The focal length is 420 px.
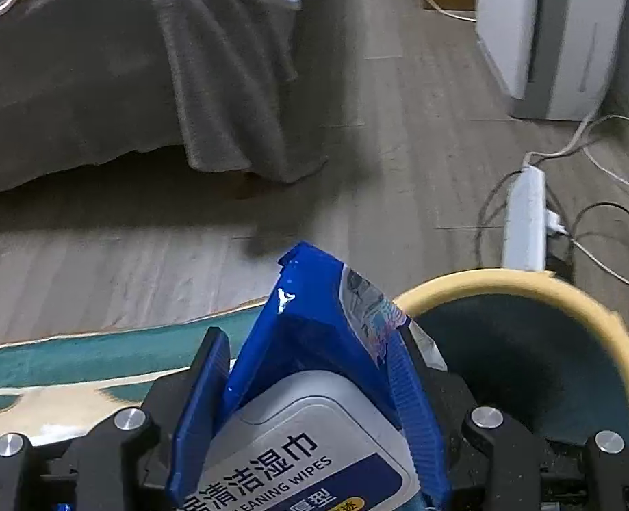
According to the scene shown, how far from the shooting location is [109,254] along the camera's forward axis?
76.8 centimetres

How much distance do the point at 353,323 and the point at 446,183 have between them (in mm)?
705

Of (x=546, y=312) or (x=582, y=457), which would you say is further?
(x=546, y=312)

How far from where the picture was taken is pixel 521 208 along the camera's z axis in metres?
0.636

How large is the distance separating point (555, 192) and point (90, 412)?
80.9cm

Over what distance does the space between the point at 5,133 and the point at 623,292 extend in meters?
1.220

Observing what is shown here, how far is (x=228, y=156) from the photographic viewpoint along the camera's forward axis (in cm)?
63.9

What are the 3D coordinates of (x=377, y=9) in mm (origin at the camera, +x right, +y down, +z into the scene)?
(224, -856, 1282)

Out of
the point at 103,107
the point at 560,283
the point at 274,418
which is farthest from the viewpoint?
the point at 103,107

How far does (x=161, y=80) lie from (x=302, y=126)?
1.287 feet

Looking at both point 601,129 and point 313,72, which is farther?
point 313,72

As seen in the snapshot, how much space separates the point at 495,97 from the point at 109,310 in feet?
3.144

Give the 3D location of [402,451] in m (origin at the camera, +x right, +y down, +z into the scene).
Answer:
(0.025, 0.056, 0.110)

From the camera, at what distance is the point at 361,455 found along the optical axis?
0.107 metres

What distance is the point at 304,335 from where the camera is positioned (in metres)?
0.102

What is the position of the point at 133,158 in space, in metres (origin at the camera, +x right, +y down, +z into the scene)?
(-0.441, -0.233, 0.938)

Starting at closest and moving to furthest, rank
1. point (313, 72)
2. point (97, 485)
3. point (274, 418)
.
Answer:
1. point (97, 485)
2. point (274, 418)
3. point (313, 72)

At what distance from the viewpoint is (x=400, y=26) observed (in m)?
1.182

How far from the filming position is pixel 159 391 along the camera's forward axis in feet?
0.291

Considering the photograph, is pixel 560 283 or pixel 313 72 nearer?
pixel 560 283

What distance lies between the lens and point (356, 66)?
104.5cm

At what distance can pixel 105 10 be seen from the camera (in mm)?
508

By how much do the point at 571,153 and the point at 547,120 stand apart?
11.9 centimetres
